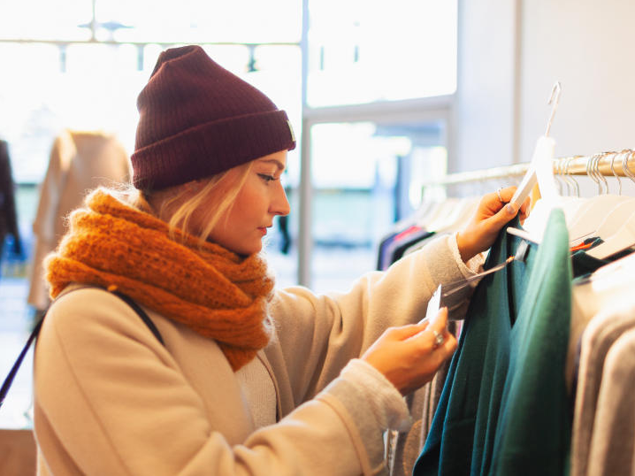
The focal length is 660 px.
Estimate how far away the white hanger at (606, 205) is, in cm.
92.4
